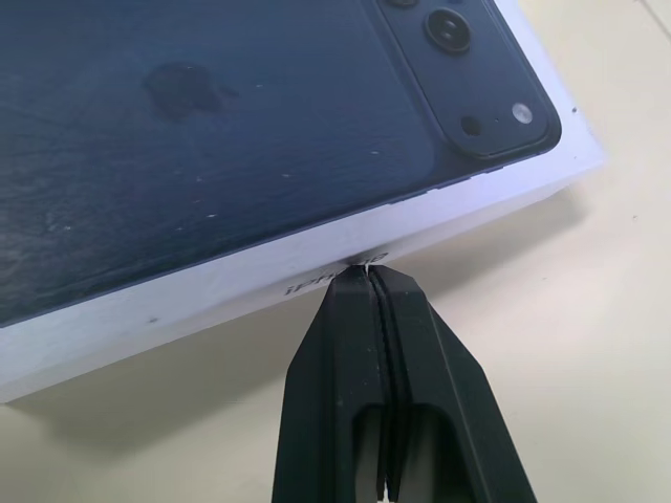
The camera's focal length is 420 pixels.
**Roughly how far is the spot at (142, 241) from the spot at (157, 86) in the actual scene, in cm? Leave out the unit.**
3.4

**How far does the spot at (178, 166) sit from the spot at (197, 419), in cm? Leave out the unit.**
5.9

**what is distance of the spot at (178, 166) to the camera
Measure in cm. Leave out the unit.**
8.3

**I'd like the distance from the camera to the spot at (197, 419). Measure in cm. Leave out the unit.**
9.8

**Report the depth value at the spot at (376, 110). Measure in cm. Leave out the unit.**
9.9

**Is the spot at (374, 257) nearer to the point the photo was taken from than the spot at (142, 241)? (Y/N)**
N

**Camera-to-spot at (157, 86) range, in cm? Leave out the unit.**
8.7

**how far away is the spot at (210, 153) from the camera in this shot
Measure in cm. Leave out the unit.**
8.5

